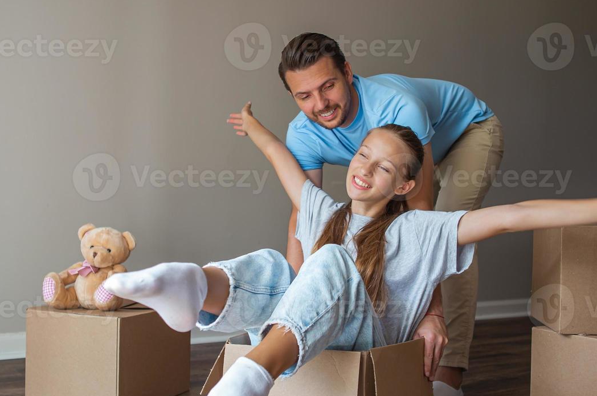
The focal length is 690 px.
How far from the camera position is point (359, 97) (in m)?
1.83

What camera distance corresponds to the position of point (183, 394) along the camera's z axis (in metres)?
1.89

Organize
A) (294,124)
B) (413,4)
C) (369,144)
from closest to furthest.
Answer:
(369,144)
(294,124)
(413,4)

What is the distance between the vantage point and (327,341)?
3.91 ft

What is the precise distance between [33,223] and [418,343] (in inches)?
58.2

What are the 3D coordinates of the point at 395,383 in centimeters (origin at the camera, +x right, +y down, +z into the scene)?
(18, 34, 128)

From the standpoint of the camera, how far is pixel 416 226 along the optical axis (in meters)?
1.48

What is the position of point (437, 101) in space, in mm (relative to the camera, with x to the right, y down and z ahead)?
(394, -274, 1972)

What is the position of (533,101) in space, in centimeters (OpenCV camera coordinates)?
(120, -49, 354)

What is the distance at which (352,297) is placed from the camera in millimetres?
1243

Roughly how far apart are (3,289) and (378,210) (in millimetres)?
1370

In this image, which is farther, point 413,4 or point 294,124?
point 413,4

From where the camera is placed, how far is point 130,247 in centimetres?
193

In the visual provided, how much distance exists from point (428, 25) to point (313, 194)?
1.77 m

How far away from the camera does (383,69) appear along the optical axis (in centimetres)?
301

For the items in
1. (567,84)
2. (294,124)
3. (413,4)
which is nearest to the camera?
(294,124)

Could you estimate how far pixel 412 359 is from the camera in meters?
1.35

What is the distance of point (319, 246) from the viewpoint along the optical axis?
1563 millimetres

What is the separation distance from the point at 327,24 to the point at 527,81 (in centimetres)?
125

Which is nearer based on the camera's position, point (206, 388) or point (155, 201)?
point (206, 388)

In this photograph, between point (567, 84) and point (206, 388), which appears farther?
point (567, 84)

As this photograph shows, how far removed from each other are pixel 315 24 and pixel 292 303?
1872 millimetres

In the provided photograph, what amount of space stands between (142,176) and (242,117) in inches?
29.6
